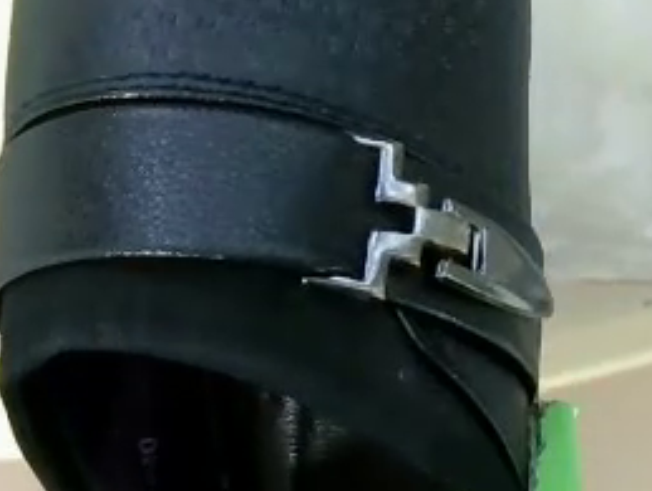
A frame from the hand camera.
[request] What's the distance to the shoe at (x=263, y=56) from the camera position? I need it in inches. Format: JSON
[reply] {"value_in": 4.3}
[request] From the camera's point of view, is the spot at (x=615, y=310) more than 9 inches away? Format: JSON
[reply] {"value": true}
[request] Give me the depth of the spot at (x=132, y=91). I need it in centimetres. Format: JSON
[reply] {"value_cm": 10.8}
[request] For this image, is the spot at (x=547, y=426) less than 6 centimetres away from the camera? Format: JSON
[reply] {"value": false}
